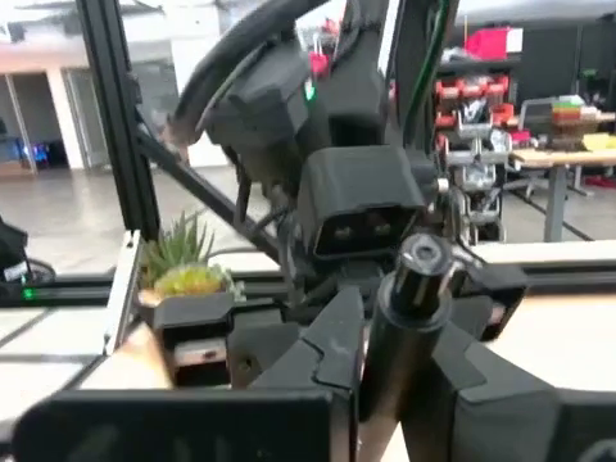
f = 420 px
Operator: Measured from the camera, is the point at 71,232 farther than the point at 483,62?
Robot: Yes.
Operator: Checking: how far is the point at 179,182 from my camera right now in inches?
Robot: 20.3
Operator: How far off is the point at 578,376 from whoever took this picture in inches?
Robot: 14.0
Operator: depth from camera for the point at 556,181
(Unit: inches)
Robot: 87.1
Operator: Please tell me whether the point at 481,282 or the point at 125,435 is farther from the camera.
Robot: point at 481,282
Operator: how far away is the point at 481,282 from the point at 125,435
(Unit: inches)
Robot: 7.6
